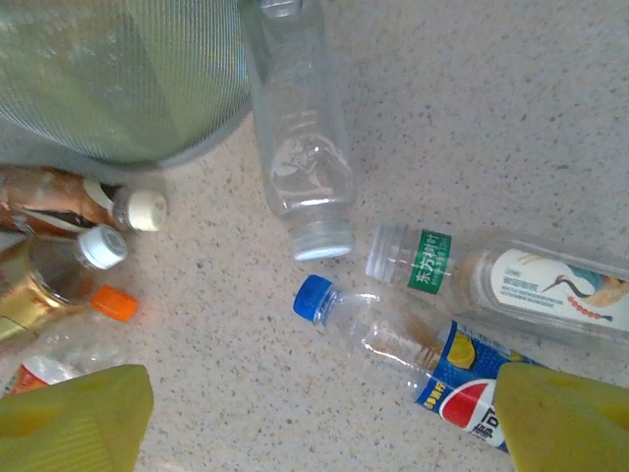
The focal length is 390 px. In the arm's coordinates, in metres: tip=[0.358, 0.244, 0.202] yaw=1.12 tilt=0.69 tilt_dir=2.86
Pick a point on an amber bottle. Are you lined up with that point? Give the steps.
Amber bottle: at (54, 270)
Where the gripper would land, going straight down: (357, 345)
Error right in the picture ≈ -0.210 m
Error up in the picture ≈ 0.052 m
Picture right, in the arm's axes = (cos(yaw), sin(yaw)) = (cos(1.12), sin(1.12)) = (0.436, 0.900)
Picture up, in the arm's axes = (-sin(yaw), cos(yaw)) = (-0.900, 0.436)
Move = error right · picture right + error up · picture up = -0.210 · (0.436, 0.900) + 0.052 · (-0.900, 0.436) = (-0.138, -0.166) m
New position = tip + move = (0.358, 0.244) + (-0.138, -0.166) = (0.220, 0.078) m
Length of the move = √((-0.138)² + (-0.166)²) = 0.216 m
Lined up (within 0.02 m)? 0.216 ≥ 0.02, so no
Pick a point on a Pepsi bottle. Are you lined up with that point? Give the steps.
Pepsi bottle: at (393, 339)
Where the gripper would land, going straight down: (357, 345)
Error right in the picture ≈ 0.024 m
Error up in the picture ≈ 0.005 m
Picture right, in the arm's axes = (cos(yaw), sin(yaw)) = (cos(1.12), sin(1.12)) = (0.436, 0.900)
Picture up, in the arm's axes = (-sin(yaw), cos(yaw)) = (-0.900, 0.436)
Move = error right · picture right + error up · picture up = 0.024 · (0.436, 0.900) + 0.005 · (-0.900, 0.436) = (0.006, 0.024) m
New position = tip + move = (0.358, 0.244) + (0.006, 0.024) = (0.364, 0.268) m
Length of the move = √(0.006² + 0.024²) = 0.025 m
Lined up (within 0.02 m)? 0.025 ≥ 0.02, so no
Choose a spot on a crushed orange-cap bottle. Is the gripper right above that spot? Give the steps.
Crushed orange-cap bottle: at (69, 344)
Where the gripper would land, going straight down: (357, 345)
Error right in the picture ≈ -0.203 m
Error up in the picture ≈ 0.001 m
Picture right, in the arm's axes = (cos(yaw), sin(yaw)) = (cos(1.12), sin(1.12)) = (0.436, 0.900)
Picture up, in the arm's axes = (-sin(yaw), cos(yaw)) = (-0.900, 0.436)
Move = error right · picture right + error up · picture up = -0.203 · (0.436, 0.900) + 0.001 · (-0.900, 0.436) = (-0.089, -0.182) m
New position = tip + move = (0.358, 0.244) + (-0.089, -0.182) = (0.269, 0.062) m
Length of the move = √((-0.089)² + (-0.182)²) = 0.203 m
Lined up (within 0.02 m)? 0.203 ≥ 0.02, so no
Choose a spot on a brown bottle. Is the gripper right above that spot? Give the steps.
Brown bottle: at (59, 192)
Where the gripper would land, going straight down: (357, 345)
Error right in the picture ≈ -0.217 m
Error up in the picture ≈ 0.111 m
Picture right, in the arm's axes = (cos(yaw), sin(yaw)) = (cos(1.12), sin(1.12)) = (0.436, 0.900)
Picture up, in the arm's axes = (-sin(yaw), cos(yaw)) = (-0.900, 0.436)
Move = error right · picture right + error up · picture up = -0.217 · (0.436, 0.900) + 0.111 · (-0.900, 0.436) = (-0.195, -0.147) m
New position = tip + move = (0.358, 0.244) + (-0.195, -0.147) = (0.163, 0.097) m
Length of the move = √((-0.195)² + (-0.147)²) = 0.244 m
Lined up (within 0.02 m)? 0.244 ≥ 0.02, so no
